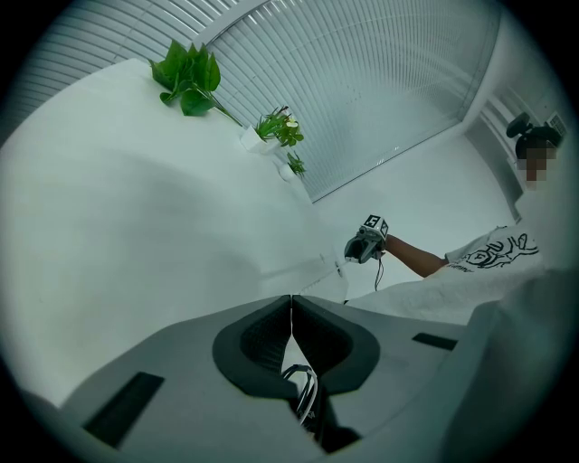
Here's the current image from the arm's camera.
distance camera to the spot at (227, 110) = 12.6 in
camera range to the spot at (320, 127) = 19.8 in
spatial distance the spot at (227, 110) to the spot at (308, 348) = 21.9 in
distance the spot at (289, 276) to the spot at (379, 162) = 46.4 in
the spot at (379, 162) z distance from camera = 36.0 in
